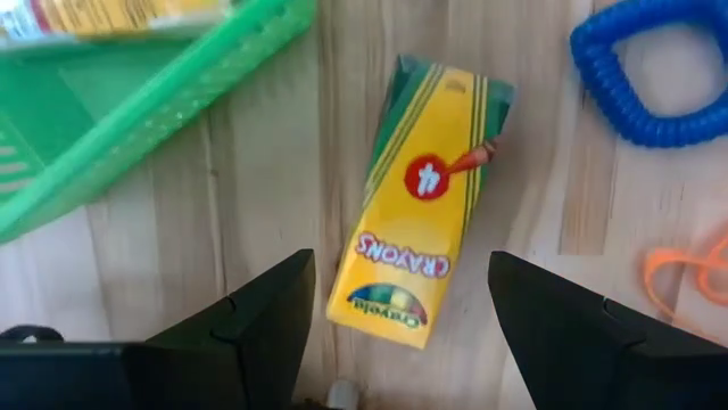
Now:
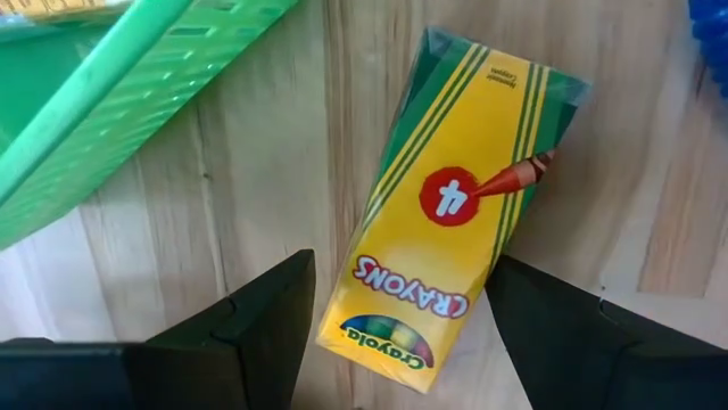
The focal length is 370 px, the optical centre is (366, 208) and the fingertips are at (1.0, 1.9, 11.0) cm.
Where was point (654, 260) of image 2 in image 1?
[567, 229]
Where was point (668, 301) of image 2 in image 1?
[580, 260]
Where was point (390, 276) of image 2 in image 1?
[386, 247]
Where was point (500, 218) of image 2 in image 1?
[465, 191]
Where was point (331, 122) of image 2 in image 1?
[322, 125]
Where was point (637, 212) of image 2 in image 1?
[552, 191]
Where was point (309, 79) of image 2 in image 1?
[305, 92]
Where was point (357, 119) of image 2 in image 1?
[343, 122]
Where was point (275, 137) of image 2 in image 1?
[275, 137]
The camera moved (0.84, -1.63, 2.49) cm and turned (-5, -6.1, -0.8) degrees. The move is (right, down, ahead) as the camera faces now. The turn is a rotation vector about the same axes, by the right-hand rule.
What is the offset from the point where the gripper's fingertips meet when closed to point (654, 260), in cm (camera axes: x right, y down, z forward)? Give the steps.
Match in image 1: (567, 229)
Lens distortion: small
Without the rotation = (567, 229) rotated by (5, 6.1, 0.8) degrees = (621, 200)
Shift in y = 200 - 260 = -60 px
Pixels from centre = 200 - 208 = -8 px
Depth = (focal length × move down - pixels from centre × move ahead) / shift = (370 × (-1.63) - (-8) × 2.49) / (-60) = (-603.1 - (-19.92)) / (-60) = -583.18 / (-60) = 9.7 cm
Right of the camera = (x - centre x) × depth / focal length = (654 - 366) × 9.7 / 370 = 7.6 cm
Down from the camera = (y - centre y) × depth / focal length = (260 - 208) × 9.7 / 370 = 1.4 cm
From the fingertips = (right, down, depth) - fingertips = (7.6, 1.4, 9.7) - (1.0, 1.9, 11.0) = (6.6, -0.5, -1.3) cm
If I closed now, would that point be between the fingertips? no
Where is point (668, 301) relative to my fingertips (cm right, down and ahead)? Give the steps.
Match in image 1: (580, 260)
Lens distortion: small
Without the rotation = (580, 260) rotated by (5, 6.1, 0.8) degrees = (633, 233)
Shift in y = 233 - 301 = -68 px
Pixels from centre = 233 - 208 = 25 px
Depth = (focal length × move down - pixels from centre × move ahead) / shift = (370 × (-1.63) - 25 × 2.49) / (-68) = (-603.1 - 62.25) / (-68) = -665.35 / (-68) = 9.8 cm
Right of the camera = (x - centre x) × depth / focal length = (668 - 366) × 9.8 / 370 = 8.0 cm
Down from the camera = (y - centre y) × depth / focal length = (301 - 208) × 9.8 / 370 = 2.5 cm
From the fingertips = (right, down, depth) - fingertips = (8.0, 2.5, 9.8) - (1.0, 1.9, 11.0) = (7.0, 0.6, -1.2) cm
If I closed now, would that point be between the fingertips? no
